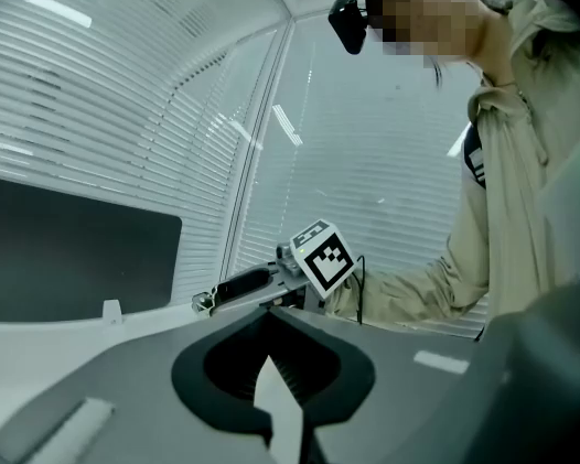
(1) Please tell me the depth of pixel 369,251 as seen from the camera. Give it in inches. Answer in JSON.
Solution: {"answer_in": 16.7}
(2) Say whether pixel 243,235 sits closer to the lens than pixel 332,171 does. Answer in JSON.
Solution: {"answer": false}
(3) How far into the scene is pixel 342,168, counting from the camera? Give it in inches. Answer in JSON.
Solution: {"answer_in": 18.8}
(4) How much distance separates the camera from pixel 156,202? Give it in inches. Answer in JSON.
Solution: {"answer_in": 12.7}
